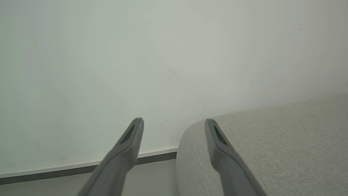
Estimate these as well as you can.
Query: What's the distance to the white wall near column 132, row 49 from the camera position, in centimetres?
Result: That's 57.8 cm.
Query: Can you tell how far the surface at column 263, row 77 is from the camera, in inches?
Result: Maybe 26.4 in.
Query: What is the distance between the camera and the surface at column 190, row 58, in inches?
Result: It's 24.0 in away.
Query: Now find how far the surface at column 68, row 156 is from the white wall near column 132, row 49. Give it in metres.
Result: 0.560 m or so.
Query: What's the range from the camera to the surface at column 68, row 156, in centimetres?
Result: I'd say 69.1 cm.
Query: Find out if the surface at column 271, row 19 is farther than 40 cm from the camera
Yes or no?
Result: Yes.
